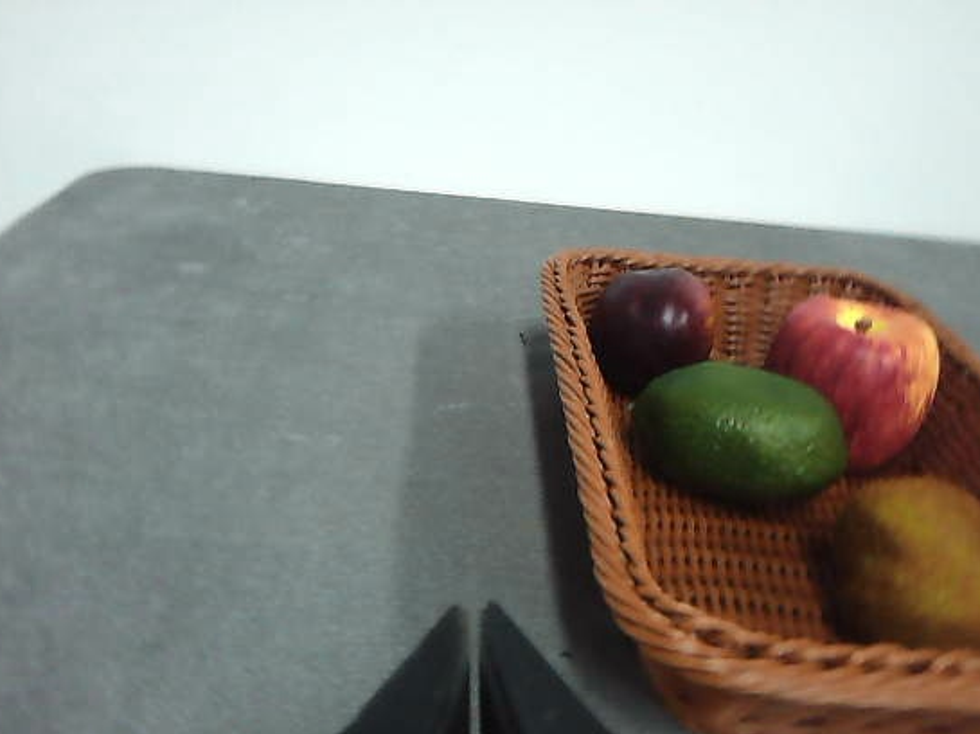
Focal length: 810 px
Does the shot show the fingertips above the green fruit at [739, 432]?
No.

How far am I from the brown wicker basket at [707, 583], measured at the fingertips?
The brown wicker basket lies roughly 19.8 centimeters from the fingertips.

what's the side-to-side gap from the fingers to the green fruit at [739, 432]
To line the gripper up with the green fruit at [739, 432], it needs to move 10.2 centimeters to the right.

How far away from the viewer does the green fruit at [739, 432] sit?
The camera sees the green fruit at [739, 432] at a depth of 31.8 centimeters.

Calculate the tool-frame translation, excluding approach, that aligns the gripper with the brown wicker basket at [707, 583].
To line the gripper up with the brown wicker basket at [707, 583] in its own frame, it should move 8.4 centimeters to the right and 8.6 centimeters down.

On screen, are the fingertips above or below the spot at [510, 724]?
The fingertips appear above the spot at [510, 724] in the image.

